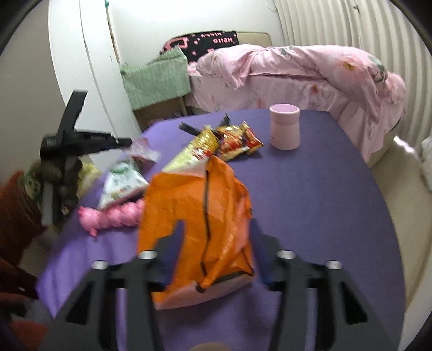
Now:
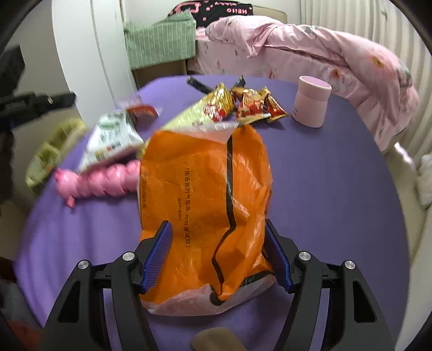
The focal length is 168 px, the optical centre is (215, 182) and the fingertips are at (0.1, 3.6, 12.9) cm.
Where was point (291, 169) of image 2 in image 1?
[266, 191]
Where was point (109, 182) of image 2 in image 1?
[125, 216]
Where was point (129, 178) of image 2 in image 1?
[139, 212]
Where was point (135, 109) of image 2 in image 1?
[139, 156]
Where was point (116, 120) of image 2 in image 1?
[125, 166]
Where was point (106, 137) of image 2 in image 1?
[118, 180]
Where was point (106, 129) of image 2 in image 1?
[117, 174]
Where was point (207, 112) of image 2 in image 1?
[195, 154]
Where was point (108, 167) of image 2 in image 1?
[122, 204]
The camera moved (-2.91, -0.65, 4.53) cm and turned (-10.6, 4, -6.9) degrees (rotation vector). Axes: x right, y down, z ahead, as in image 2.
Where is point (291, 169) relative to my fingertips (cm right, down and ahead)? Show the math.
Match in image 1: (266, 191)
Lens distortion: too large to triangulate
Estimated depth ≈ 16.2 cm
Right of the camera ≈ 8.0 cm
Down from the camera ≈ -1.3 cm
Offset = (right, down, depth) - fingertips = (8.0, -1.3, 16.2) - (0.1, 3.6, 12.9) = (7.9, -4.9, 3.3) cm
Is that point where the fingertips would close? no
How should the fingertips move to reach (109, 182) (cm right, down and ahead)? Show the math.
Match in image 1: (125, 216)
Lens distortion: too large to triangulate
Estimated depth ≈ 14.1 cm
Right of the camera ≈ -10.4 cm
Down from the camera ≈ 0.1 cm
Offset = (right, down, depth) - fingertips = (-10.4, 0.1, 14.1) - (0.1, 3.6, 12.9) = (-10.5, -3.5, 1.2) cm
Is that point where the fingertips would close? no
